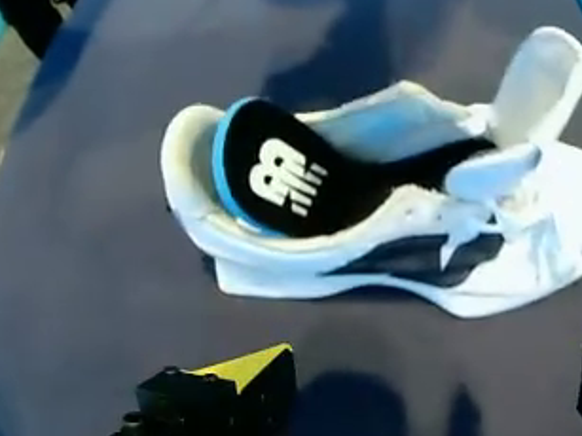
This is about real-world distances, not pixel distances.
Calculate the distance from the spot at pixel (x=480, y=6) to the spot at pixel (x=268, y=6).
Answer: Approximately 215 mm
Camera distance of the spot at pixel (x=480, y=6)?
Answer: Approximately 331 mm
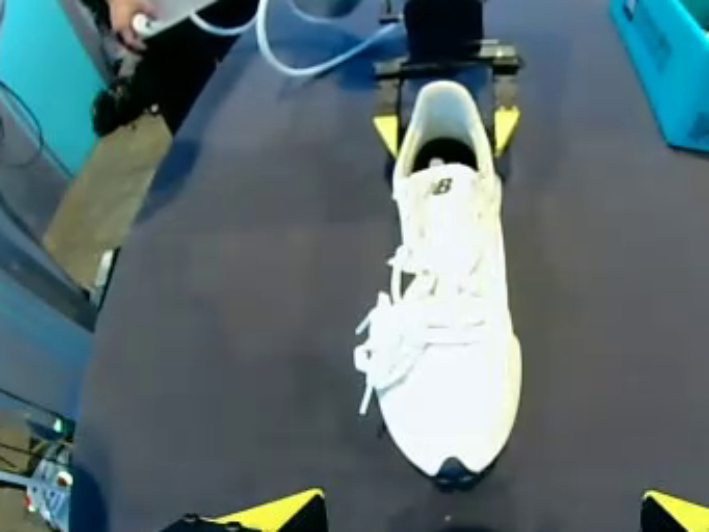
Calculate the distance from the spot at pixel (x=583, y=346) to the spot at pixel (x=281, y=341).
Answer: Approximately 251 mm
Camera distance of the spot at pixel (x=294, y=242)?
Answer: Approximately 426 mm
